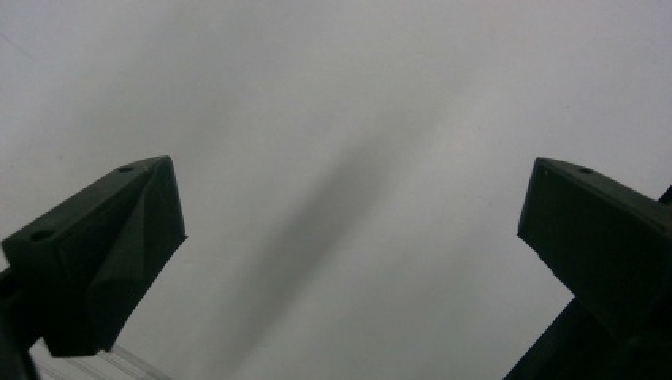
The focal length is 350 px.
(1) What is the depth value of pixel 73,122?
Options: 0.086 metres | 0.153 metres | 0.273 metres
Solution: 0.153 metres
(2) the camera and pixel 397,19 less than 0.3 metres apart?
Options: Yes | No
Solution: Yes
